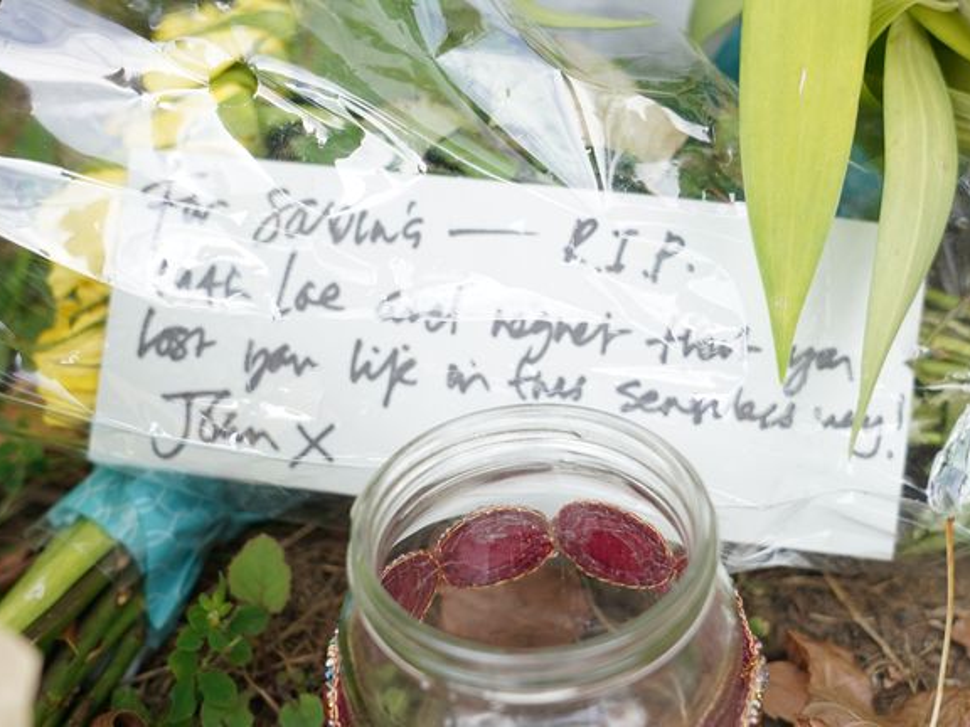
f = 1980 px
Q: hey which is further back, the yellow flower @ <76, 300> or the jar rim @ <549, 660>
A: It's the yellow flower.
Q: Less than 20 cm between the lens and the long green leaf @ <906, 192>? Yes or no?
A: No.
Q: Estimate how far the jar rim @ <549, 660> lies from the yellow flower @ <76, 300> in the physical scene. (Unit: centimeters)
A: Roughly 17.9 cm in a straight line.
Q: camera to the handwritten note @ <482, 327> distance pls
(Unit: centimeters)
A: That's 46.9 cm.
